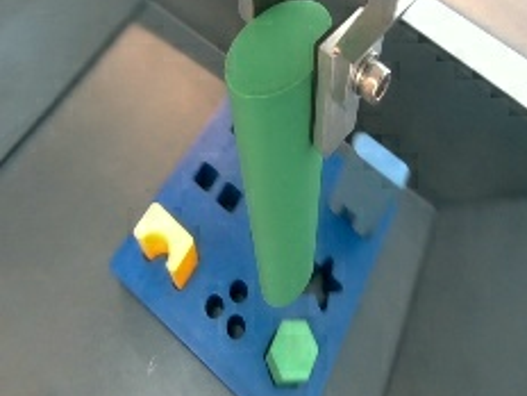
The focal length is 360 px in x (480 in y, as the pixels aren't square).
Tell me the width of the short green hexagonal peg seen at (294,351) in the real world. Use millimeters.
41 mm.

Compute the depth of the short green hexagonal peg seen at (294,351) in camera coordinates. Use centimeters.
30.2 cm.

